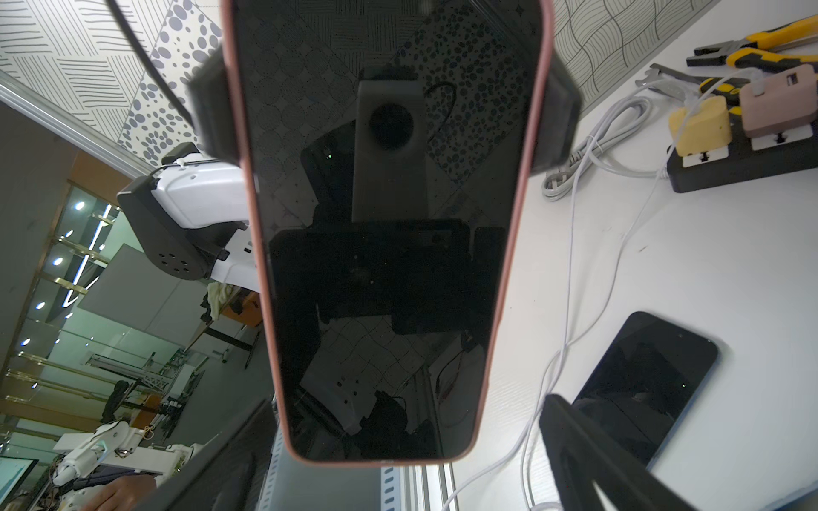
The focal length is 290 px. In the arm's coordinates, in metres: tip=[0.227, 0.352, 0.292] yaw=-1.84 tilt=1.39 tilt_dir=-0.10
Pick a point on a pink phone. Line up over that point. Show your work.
Pink phone: pixel (381, 323)
Spot straight below the gripper: (437, 428)
Error right in the image ~ 0.012 m (measured parallel to the ground, though from here the point appears left of the landing spot)
Error up in the image ~ 0.015 m
Image right, in the arm's axes = (cos(yaw), sin(yaw)) = (cos(-1.84), sin(-1.84)) = (-0.266, -0.964)
Image up, in the arm's axes = (-sin(yaw), cos(yaw)) = (0.964, -0.266)
Move = error right * image right + error up * image up = 0.012 * (-0.266, -0.964) + 0.015 * (0.964, -0.266) = (0.011, -0.016) m
Goal = tip + move = (0.227, 0.352) + (0.011, -0.016) = (0.238, 0.336) m
Length of the move = sqrt(0.011**2 + (-0.016)**2) = 0.019 m
Already lined up (within 0.02 m)? 0.019 < 0.02, so yes
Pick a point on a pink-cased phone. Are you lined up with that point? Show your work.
Pink-cased phone: pixel (546, 66)
Spot straight below the gripper: (437, 428)
Error right in the image ~ 0.082 m
Error up in the image ~ 0.035 m
Image right, in the arm's axes = (cos(yaw), sin(yaw)) = (cos(-1.84), sin(-1.84)) = (-0.266, -0.964)
Image up, in the arm's axes = (-sin(yaw), cos(yaw)) = (0.964, -0.266)
Move = error right * image right + error up * image up = 0.082 * (-0.266, -0.964) + 0.035 * (0.964, -0.266) = (0.012, -0.088) m
Goal = tip + move = (0.227, 0.352) + (0.012, -0.088) = (0.239, 0.264) m
Length of the move = sqrt(0.012**2 + (-0.088)**2) = 0.089 m
Lined up (within 0.02 m)? 0.089 >= 0.02, so no
